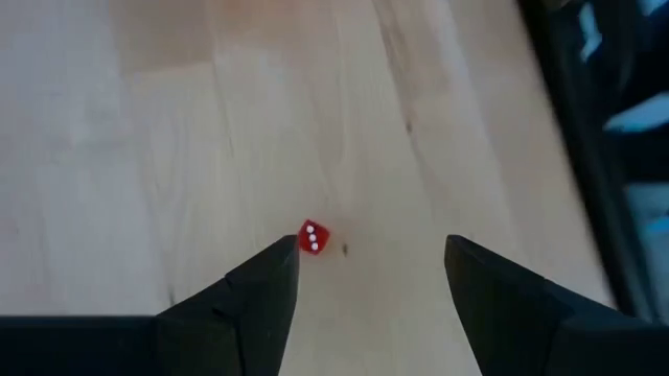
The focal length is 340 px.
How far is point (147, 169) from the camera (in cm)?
18.5
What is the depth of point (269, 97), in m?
0.202
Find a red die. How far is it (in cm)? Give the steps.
Location: (315, 234)
Endpoints: (299, 231), (325, 244)
Apparent span = sqrt((325 - 299)^2 + (244 - 231)^2) = 29 px
Physical span ≈ 1.7 cm
Depth = focal length * physical span / apparent span = 340 * 1.7 / 29 = 19.9 cm
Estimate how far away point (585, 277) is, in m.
0.229
